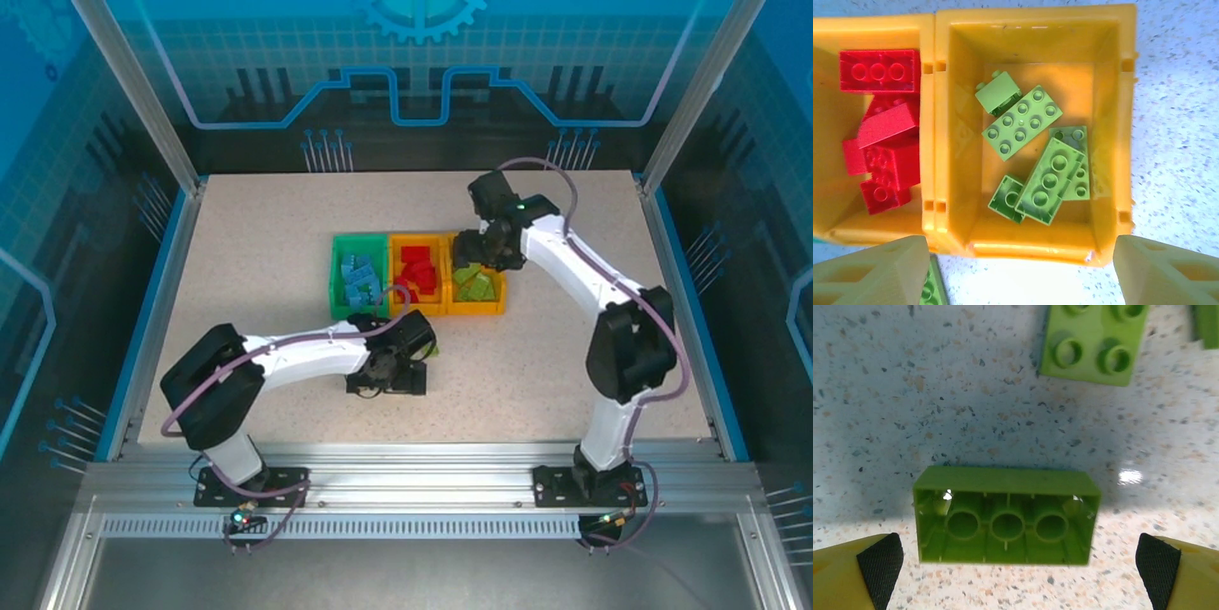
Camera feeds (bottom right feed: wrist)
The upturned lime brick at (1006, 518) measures four centimetres across.
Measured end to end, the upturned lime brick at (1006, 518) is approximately six centimetres.
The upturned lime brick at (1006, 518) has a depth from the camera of nine centimetres.
